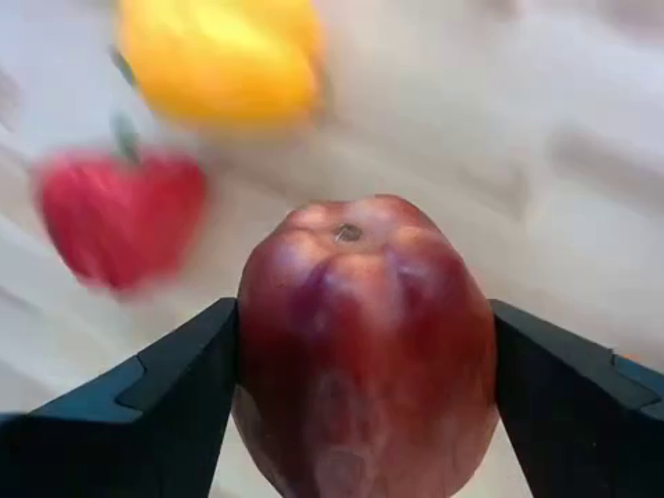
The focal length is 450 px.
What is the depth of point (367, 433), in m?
0.08
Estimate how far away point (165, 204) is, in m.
0.21
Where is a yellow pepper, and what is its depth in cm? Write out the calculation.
Pixel: (217, 54)
Edge pixels: (127, 64), (314, 64)
Span in the image = 314 - 127 = 187 px
Actual span ≈ 7.2 cm
Depth = focal length * actual span / span in the image = 450 * 7.2 / 187 = 17.3 cm
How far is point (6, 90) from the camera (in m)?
0.27
